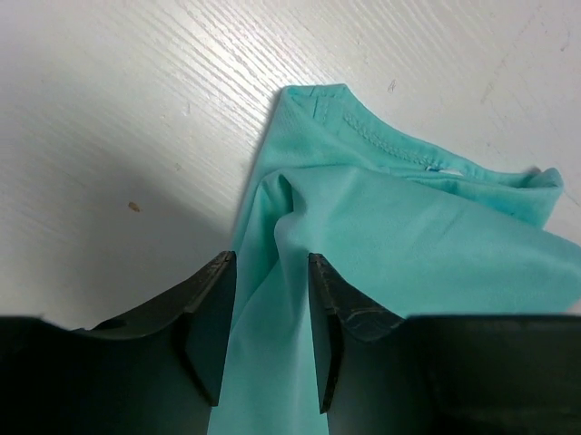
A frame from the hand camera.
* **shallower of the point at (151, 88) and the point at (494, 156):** point at (151, 88)
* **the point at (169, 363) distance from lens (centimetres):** 6.8
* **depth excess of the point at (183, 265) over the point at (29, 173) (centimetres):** 3.1
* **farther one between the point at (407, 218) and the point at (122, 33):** point at (407, 218)
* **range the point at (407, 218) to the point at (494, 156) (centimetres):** 9.3
